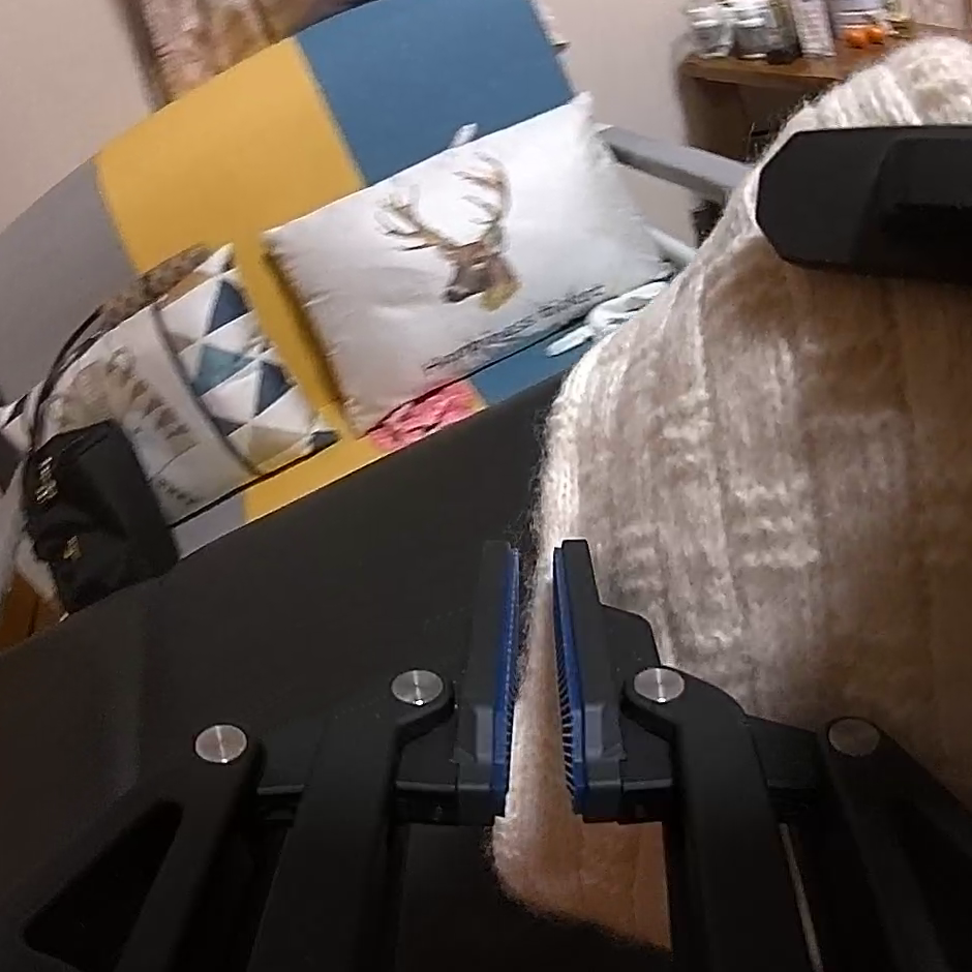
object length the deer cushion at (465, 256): 49.7 centimeters
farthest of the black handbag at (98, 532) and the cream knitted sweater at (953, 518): the black handbag
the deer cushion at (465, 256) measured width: 30.5 centimeters
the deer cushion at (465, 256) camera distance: 83.8 centimeters
